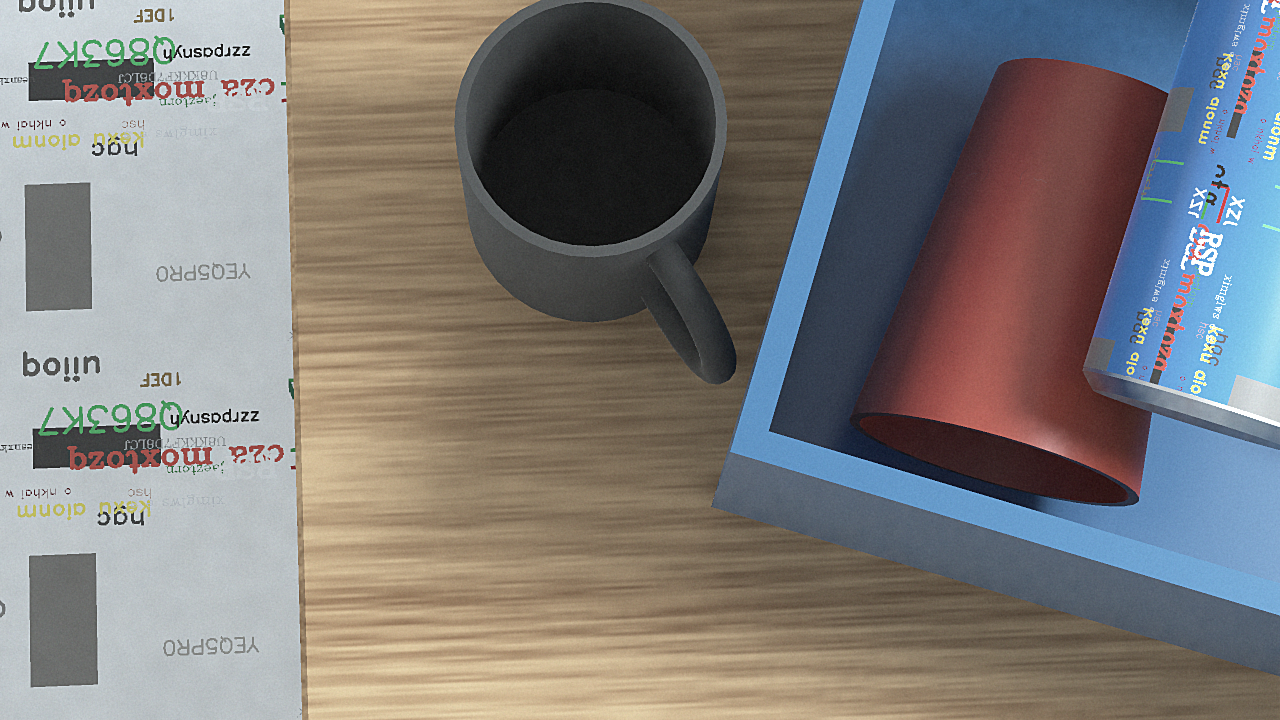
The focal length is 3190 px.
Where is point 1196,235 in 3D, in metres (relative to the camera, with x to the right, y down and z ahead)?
(0.143, -0.032, 0.819)

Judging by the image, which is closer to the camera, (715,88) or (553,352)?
(715,88)

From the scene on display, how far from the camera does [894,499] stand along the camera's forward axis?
2.693ft

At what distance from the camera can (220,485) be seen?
1669mm

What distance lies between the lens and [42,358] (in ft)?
5.506

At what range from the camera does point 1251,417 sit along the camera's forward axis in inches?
32.02

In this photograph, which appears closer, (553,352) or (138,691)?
(553,352)

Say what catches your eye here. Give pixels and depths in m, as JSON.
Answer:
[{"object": "cup", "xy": [1022, 293], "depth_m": 0.870}]

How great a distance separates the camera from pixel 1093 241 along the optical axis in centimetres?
87.5

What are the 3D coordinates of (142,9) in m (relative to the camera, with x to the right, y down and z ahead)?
(-0.266, -0.188, 1.710)

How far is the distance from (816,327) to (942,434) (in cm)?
4.9

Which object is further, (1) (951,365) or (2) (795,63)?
(2) (795,63)

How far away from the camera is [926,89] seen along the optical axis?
3.147ft

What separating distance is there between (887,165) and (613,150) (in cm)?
8.2

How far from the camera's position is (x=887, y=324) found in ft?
3.108

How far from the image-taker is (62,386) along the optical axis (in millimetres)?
1676

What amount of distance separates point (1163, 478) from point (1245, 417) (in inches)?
5.10

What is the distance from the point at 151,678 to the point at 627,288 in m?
0.809
